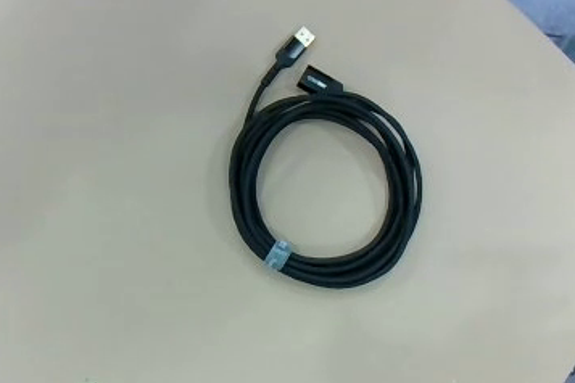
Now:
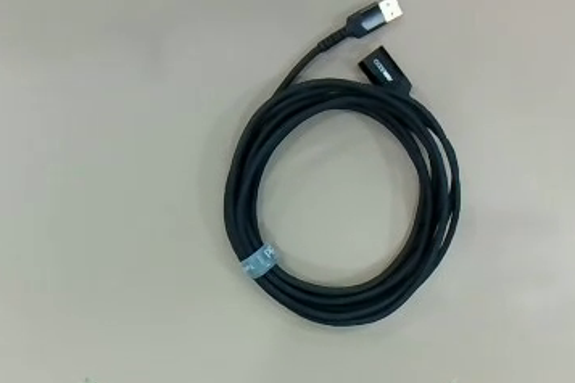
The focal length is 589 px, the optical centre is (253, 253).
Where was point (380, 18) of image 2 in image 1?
[300, 46]
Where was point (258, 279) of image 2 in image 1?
[282, 268]
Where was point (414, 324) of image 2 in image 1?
[422, 265]
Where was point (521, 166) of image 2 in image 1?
[455, 113]
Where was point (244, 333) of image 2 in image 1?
[288, 319]
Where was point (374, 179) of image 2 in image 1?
[343, 164]
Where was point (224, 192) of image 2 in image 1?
[232, 212]
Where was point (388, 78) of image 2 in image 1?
[323, 85]
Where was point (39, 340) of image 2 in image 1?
[126, 380]
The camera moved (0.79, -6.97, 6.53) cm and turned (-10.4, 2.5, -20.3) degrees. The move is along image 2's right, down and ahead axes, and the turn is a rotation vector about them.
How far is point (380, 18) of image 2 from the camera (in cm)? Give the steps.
Match in image 1: (300, 46)
Lens distortion: too large to triangulate
Depth by eye ≈ 32.1 cm
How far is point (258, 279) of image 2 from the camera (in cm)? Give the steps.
Match in image 1: (282, 268)
Lens distortion: small
Without the rotation = (282, 268) rotated by (10.4, -2.5, 20.3) degrees = (269, 167)
Shift in y = 167 - 279 = -112 px
Pixels from centre = 167 - 253 = -86 px
Depth = (focal length · move down - pixels from centre · move ahead) / shift = (589 · (-6.97) - (-86) · 6.53) / (-112) = (-4105.33 - (-561.58)) / (-112) = -3543.75 / (-112) = 31.6 cm
